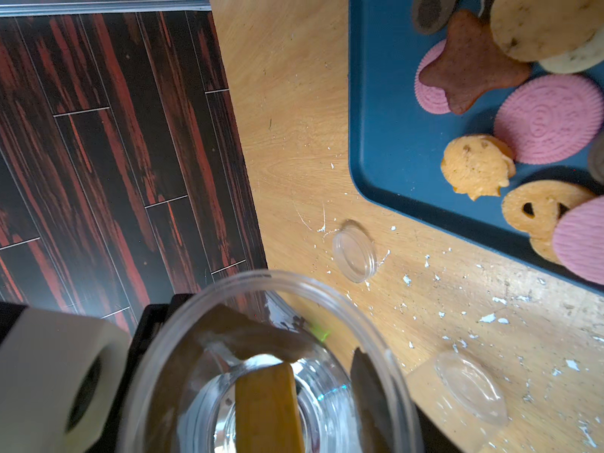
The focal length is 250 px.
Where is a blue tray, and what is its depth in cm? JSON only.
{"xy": [399, 137], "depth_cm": 22.0}
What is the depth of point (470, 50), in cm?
14.2
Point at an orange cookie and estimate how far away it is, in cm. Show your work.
Position in the image: (477, 162)
Endpoints: (475, 135), (480, 196)
Apparent span = sqrt((480 - 475)^2 + (196 - 135)^2) = 61 px
Physical span: about 3.7 cm
Depth = focal length * physical span / apparent span = 250 * 3.7 / 61 = 15.2 cm
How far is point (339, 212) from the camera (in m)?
0.34
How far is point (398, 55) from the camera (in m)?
0.20
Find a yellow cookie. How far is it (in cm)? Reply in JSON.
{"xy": [538, 29], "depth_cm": 12.2}
